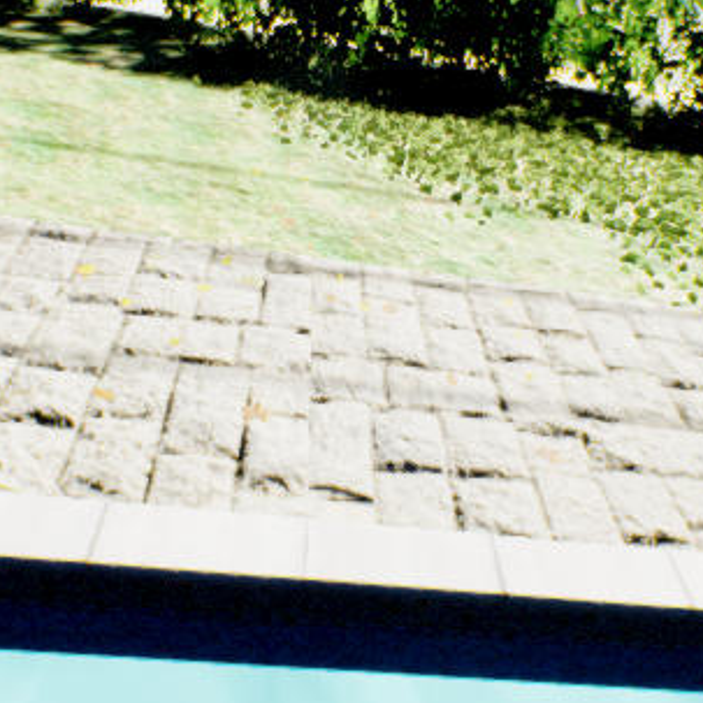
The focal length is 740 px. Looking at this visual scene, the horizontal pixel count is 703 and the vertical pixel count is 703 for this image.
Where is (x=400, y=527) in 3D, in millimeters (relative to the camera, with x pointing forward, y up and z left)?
(3410, -742, -216)

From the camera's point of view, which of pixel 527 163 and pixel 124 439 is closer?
pixel 124 439

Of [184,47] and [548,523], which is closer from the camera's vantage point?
[548,523]

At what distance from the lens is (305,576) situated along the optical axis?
10.3ft

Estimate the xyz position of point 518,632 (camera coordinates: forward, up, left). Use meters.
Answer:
(3.48, -1.20, -0.74)

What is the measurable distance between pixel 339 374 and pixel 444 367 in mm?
658

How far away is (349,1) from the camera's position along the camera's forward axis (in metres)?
8.63

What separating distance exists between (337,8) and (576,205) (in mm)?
4070

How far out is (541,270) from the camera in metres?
5.72

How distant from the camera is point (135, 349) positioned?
4118mm

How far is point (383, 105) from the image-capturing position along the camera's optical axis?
8.18m

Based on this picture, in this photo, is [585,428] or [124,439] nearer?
[124,439]

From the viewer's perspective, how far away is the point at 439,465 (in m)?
3.82

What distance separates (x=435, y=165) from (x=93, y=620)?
16.5ft

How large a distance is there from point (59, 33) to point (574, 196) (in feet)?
20.7

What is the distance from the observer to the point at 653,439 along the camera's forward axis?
4275 millimetres

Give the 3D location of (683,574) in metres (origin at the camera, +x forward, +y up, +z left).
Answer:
(3.48, -0.96, -1.48)

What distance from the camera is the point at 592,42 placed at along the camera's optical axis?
29.5 feet

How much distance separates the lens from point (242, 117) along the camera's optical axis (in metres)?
7.29

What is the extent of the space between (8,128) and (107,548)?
4.48 meters

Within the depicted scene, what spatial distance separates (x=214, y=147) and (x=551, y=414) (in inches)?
155

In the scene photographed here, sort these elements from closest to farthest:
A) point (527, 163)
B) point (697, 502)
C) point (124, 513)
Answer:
point (124, 513) < point (697, 502) < point (527, 163)

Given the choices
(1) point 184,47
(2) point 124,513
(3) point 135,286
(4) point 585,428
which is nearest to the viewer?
(2) point 124,513
